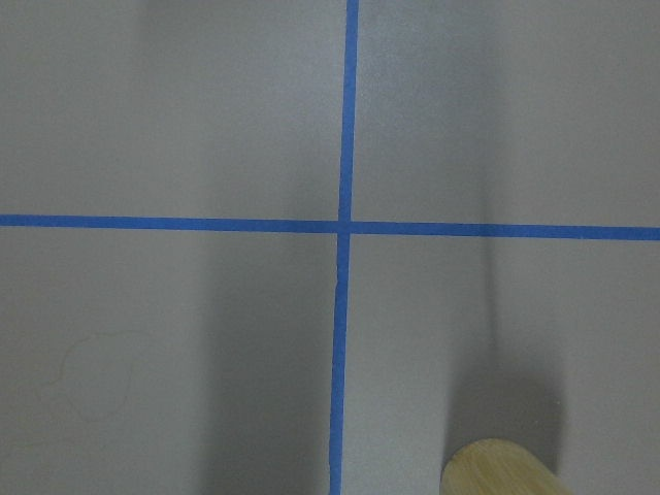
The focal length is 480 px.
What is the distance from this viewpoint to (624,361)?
1.162 ft

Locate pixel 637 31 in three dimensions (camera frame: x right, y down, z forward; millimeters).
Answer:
(245, -172, 379)

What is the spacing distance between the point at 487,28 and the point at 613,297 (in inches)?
9.27

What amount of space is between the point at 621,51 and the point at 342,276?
28.6 centimetres

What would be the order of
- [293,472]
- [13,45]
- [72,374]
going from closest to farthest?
[293,472] → [72,374] → [13,45]

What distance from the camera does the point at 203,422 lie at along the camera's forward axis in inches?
14.87

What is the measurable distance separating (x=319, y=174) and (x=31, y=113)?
26.4 cm

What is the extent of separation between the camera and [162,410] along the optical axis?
0.382 metres

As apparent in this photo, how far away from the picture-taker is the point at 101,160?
16.12 inches

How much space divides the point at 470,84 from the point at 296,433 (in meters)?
0.311

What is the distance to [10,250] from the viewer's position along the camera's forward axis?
0.409 meters

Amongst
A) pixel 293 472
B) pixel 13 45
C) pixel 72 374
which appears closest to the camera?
pixel 293 472

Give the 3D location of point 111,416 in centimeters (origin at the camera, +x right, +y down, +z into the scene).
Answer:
(-17.7, 13.8, 38.5)

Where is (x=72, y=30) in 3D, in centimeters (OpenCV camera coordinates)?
(-23.2, -19.3, 42.6)

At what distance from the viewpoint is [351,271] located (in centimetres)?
38.0

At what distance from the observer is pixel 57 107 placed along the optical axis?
419 millimetres

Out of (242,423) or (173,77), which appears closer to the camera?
(242,423)

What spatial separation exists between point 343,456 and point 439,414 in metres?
0.080

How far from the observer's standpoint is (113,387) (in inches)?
15.26

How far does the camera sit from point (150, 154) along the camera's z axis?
1.332ft

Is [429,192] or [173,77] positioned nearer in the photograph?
[429,192]

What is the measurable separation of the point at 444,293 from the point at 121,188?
28.2 cm
